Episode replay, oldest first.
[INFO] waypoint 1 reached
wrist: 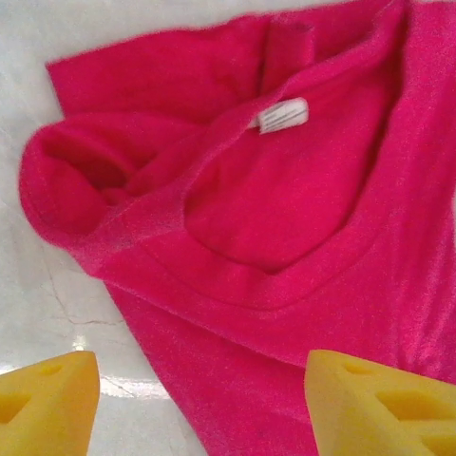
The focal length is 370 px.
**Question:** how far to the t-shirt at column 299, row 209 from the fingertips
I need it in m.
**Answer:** The straight-line distance between the gripper tips and the t-shirt at column 299, row 209 is 0.117 m.

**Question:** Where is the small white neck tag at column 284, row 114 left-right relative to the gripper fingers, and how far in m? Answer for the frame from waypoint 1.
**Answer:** The sideways correction needed to align the end effector with the small white neck tag at column 284, row 114 is 0.042 m to the right.

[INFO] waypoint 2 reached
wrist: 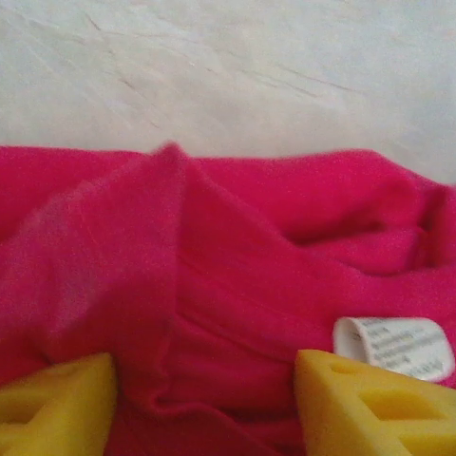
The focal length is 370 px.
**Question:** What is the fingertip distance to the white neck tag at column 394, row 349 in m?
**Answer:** Measured from the fingertips, the white neck tag at column 394, row 349 is 0.048 m away.

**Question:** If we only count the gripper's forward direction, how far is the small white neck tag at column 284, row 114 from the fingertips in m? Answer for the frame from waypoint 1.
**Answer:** The fingertips would draw even with the small white neck tag at column 284, row 114 after a forward move of 0.121 m.

